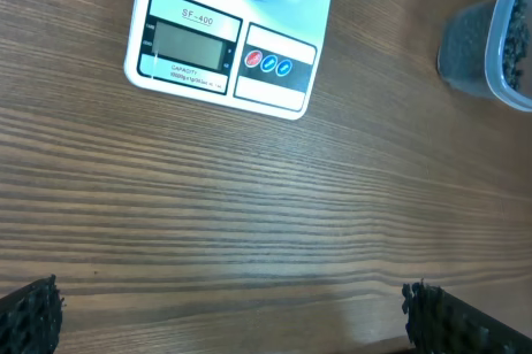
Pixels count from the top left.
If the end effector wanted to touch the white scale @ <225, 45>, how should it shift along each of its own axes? 0.5 in to the left, 1.4 in up, 8.1 in forward
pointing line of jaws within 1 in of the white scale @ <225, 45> no
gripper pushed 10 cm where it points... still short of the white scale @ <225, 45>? yes
